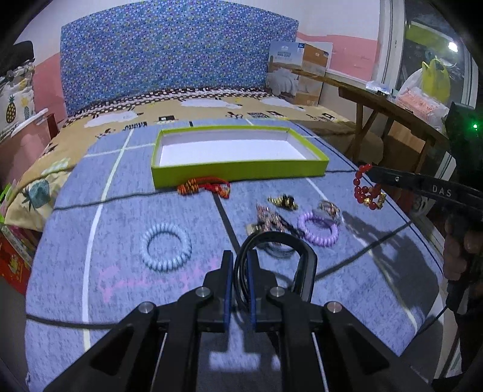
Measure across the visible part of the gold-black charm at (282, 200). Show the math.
True size ≈ 3.3 cm
Opposite edges: (273, 197), (297, 205)
Size in the image = sqrt((297 - 273)^2 + (205 - 197)^2) = 25 px
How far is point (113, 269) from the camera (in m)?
0.140
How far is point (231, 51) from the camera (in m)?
1.079
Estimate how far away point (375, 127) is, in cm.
95.6
